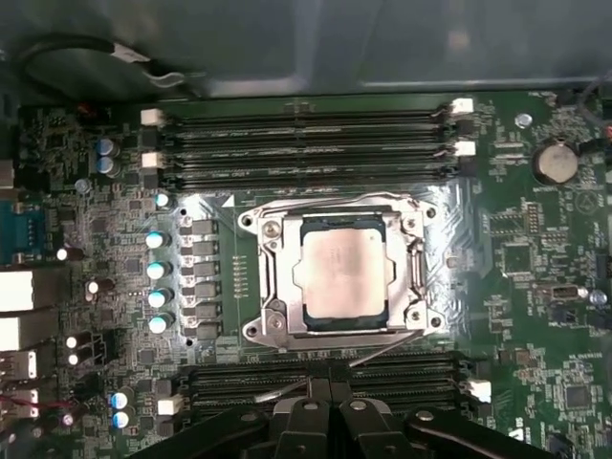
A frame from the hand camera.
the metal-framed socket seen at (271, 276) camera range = 0.190 m
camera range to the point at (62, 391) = 0.190 m
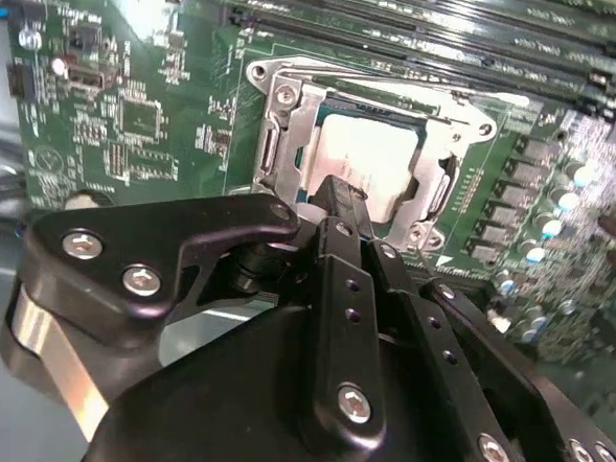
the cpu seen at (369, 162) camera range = 0.171 m
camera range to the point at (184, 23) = 0.153 m
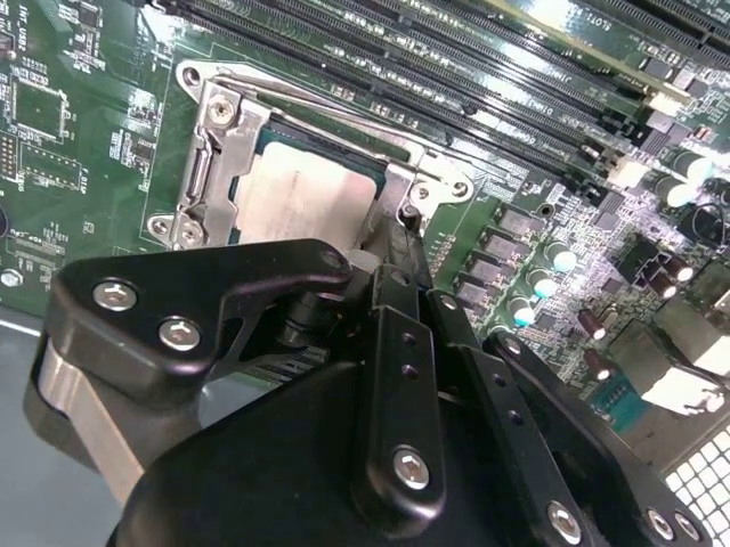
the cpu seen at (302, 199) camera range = 0.153 m
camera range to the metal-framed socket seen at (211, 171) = 0.152 m
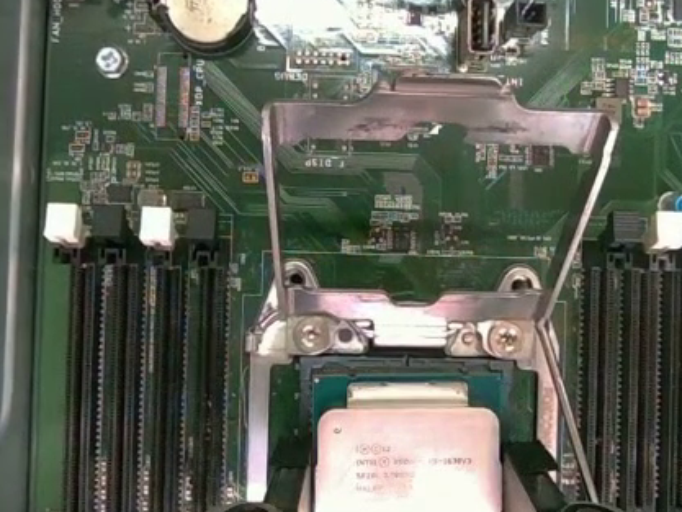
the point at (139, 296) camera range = 0.159 m
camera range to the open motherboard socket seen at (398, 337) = 0.155 m
